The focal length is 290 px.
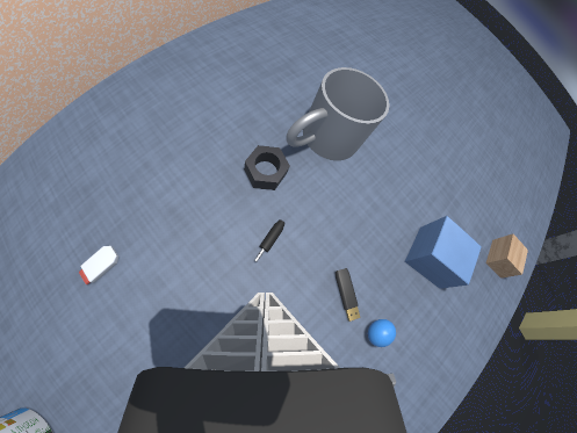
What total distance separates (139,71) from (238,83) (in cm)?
13.1

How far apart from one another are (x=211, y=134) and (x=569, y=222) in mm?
2724

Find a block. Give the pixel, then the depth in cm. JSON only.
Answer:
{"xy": [444, 253], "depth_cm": 25.9}

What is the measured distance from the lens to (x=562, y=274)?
145.9cm

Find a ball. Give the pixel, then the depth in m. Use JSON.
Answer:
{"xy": [381, 332], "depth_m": 0.251}

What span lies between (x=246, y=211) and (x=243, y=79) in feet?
0.559

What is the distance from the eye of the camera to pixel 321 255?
28.8cm

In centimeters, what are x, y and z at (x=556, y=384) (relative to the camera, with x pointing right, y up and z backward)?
(190.3, -116.8, -121.1)

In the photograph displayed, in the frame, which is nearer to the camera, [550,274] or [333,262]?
[333,262]

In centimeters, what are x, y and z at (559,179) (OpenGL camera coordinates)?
(56.7, 8.5, -43.1)

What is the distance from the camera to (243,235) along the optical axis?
0.280 meters

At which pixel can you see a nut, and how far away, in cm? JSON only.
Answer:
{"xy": [271, 158], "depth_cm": 29.7}

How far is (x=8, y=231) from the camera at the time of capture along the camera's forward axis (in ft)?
0.744

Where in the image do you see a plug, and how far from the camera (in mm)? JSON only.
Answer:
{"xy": [271, 238], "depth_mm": 273}

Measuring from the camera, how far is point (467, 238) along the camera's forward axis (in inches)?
10.63

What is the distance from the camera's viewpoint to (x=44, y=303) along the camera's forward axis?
0.717 feet

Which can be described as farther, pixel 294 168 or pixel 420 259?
pixel 294 168

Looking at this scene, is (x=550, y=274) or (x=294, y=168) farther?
(x=550, y=274)

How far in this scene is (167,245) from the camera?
26.3 centimetres

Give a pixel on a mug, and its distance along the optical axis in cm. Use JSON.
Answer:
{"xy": [336, 125], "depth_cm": 26.4}

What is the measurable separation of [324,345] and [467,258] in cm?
17.1

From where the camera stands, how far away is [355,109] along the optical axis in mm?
318
